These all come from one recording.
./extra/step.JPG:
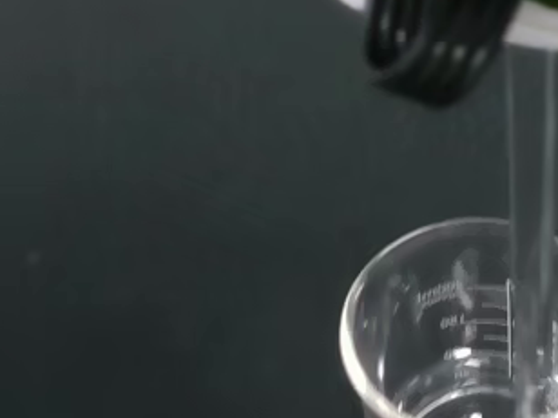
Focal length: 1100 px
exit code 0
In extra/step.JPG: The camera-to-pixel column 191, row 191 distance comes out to 443 millimetres.
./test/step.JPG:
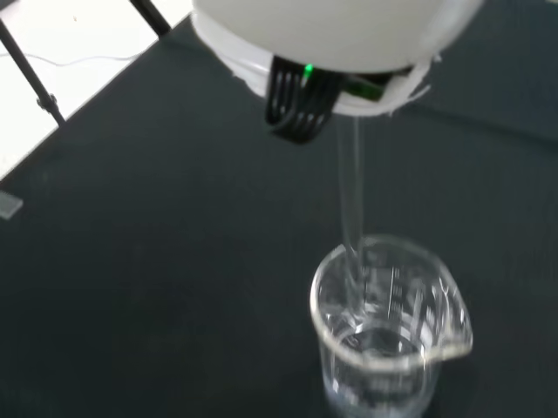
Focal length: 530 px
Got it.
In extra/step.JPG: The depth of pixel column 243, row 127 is 462 millimetres.
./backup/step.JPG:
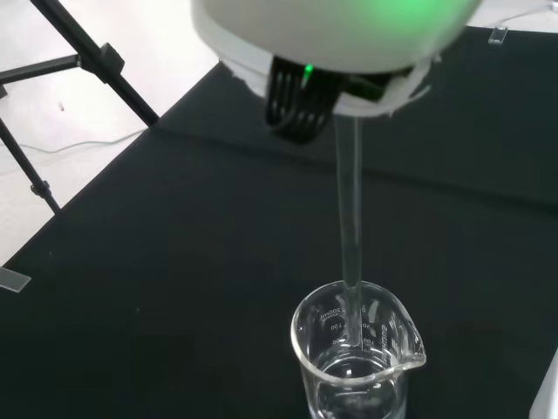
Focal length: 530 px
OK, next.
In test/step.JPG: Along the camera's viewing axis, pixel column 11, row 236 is 420 millimetres out.
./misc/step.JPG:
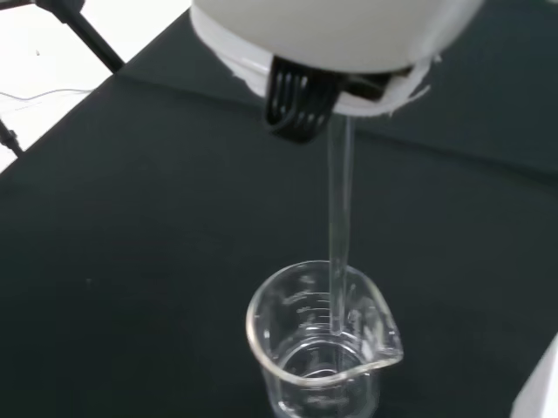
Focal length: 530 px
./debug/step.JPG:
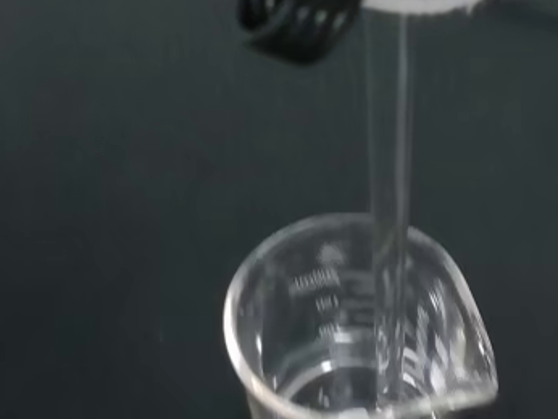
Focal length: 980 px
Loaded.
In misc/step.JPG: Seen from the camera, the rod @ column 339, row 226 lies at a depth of 413 millimetres.
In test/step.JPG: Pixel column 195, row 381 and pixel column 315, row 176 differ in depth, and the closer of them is pixel column 195, row 381.
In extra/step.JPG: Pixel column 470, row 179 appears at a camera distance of 423 millimetres.
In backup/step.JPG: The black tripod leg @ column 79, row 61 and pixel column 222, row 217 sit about 273 millimetres from each other.
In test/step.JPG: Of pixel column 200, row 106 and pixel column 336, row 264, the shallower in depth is pixel column 336, row 264.
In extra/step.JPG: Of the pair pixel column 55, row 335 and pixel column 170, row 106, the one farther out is pixel column 170, row 106.
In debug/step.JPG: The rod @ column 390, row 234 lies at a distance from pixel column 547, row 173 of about 149 millimetres.
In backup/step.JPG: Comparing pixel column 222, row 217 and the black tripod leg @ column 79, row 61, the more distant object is the black tripod leg @ column 79, row 61.
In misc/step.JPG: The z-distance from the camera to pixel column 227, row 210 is 437 millimetres.
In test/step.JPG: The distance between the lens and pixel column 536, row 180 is 404 millimetres.
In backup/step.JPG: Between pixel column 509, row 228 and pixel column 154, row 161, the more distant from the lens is pixel column 154, row 161.
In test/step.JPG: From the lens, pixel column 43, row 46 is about 1859 millimetres away.
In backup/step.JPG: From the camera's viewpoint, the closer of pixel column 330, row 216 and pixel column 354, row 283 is pixel column 354, row 283.
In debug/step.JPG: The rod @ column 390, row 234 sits 286 millimetres from the camera.
